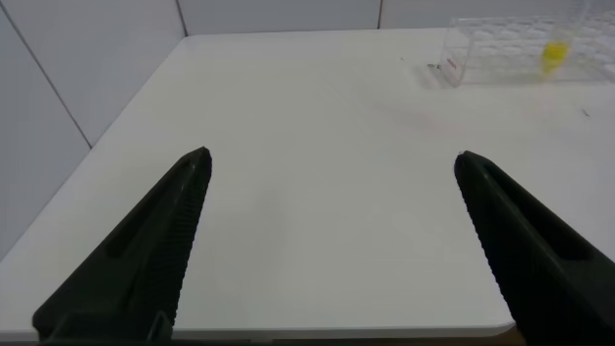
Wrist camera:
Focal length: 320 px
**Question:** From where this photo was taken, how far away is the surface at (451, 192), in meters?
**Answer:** 0.312 meters.

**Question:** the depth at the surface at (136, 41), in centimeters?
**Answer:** 46.4 centimeters.

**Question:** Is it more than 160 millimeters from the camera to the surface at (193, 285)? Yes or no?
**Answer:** Yes.

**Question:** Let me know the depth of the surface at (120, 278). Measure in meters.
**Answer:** 0.065 meters.

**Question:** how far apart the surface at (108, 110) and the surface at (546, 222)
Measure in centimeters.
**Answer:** 46.2 centimeters.

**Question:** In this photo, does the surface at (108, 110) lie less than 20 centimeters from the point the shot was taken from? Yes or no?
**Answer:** No.

